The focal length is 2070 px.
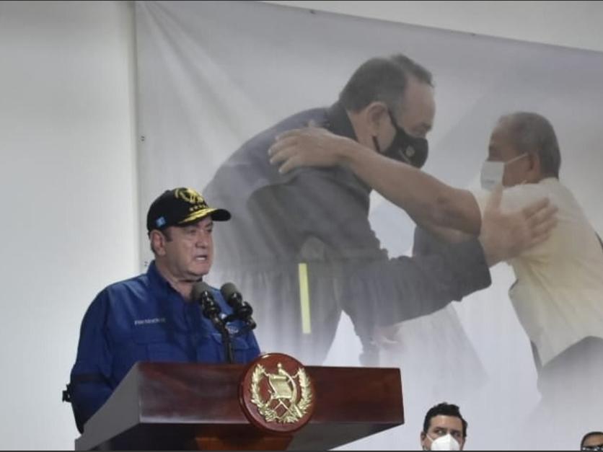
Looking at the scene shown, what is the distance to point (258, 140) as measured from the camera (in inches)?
245

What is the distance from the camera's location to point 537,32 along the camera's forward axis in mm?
7162

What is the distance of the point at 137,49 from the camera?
6.10 meters

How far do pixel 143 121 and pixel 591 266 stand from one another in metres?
1.60

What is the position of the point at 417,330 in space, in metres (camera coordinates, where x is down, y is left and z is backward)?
(0.32, -0.35, -6.28)

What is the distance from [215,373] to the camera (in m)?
3.22

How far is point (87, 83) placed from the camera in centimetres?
599

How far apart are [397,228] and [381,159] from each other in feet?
0.78

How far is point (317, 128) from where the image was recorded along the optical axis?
6.40 m

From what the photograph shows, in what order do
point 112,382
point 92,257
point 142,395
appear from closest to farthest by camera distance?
point 142,395, point 112,382, point 92,257

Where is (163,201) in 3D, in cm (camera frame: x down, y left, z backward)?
(-5, 29, -426)

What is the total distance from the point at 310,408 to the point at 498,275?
131 inches

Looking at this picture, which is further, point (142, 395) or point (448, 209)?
point (448, 209)

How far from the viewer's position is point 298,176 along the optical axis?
20.6 feet

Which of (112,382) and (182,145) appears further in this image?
(182,145)

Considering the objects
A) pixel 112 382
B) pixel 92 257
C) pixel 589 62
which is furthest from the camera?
pixel 589 62

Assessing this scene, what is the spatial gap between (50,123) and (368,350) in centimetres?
116

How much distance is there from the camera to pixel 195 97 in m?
6.10

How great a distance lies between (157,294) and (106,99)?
1.94 meters

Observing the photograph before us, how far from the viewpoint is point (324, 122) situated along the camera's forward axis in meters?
6.44

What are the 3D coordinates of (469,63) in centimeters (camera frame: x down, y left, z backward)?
(-54, -56, -690)

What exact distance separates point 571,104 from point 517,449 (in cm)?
129

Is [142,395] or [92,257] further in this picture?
[92,257]
